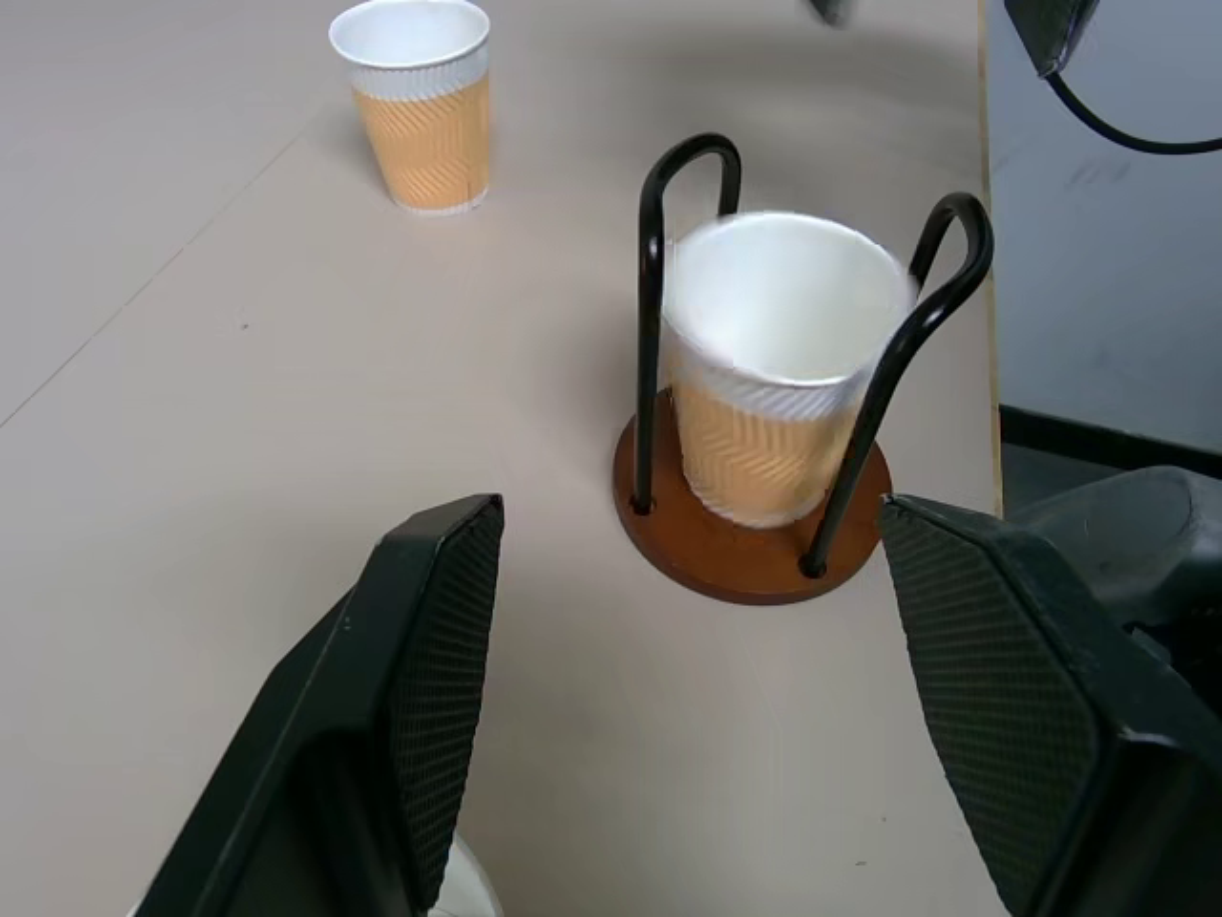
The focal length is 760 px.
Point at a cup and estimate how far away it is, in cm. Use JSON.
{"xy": [409, 113], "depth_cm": 34.3}
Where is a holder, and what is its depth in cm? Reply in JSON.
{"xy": [718, 558], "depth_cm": 26.5}
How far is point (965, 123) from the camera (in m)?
0.434
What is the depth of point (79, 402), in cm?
32.6
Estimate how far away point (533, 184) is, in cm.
41.3
